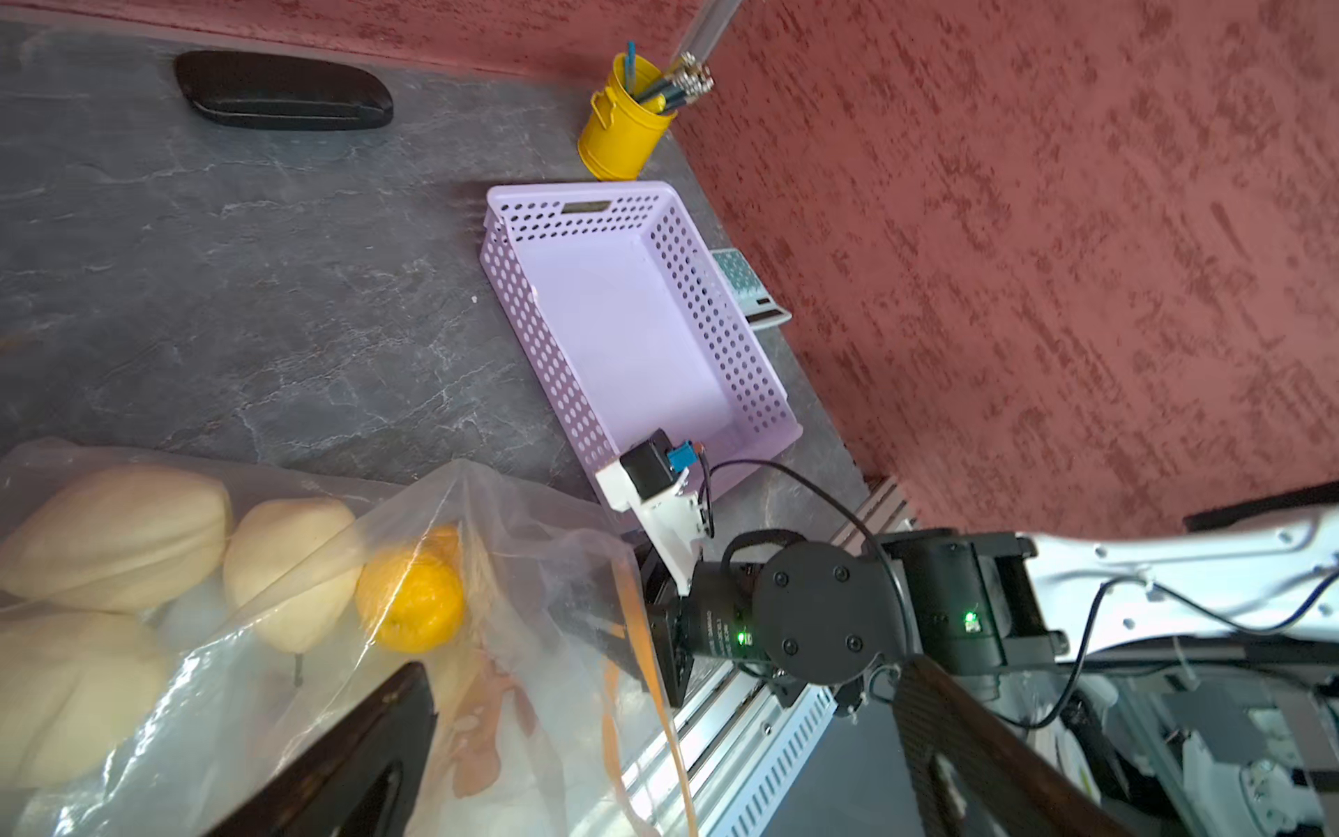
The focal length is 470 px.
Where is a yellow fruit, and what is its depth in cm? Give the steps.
Location: (411, 591)
Opposite edges: (397, 546), (438, 645)
Size in the image = √((438 − 397)² + (645 − 546)²) = 107 px
Actual size ≈ 7.1 cm
Distance = focal length × actual size / size in the image = 470 × 7.1 / 107 = 31.2 cm
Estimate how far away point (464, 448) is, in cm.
42.3
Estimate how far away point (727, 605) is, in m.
0.289
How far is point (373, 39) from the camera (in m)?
0.524
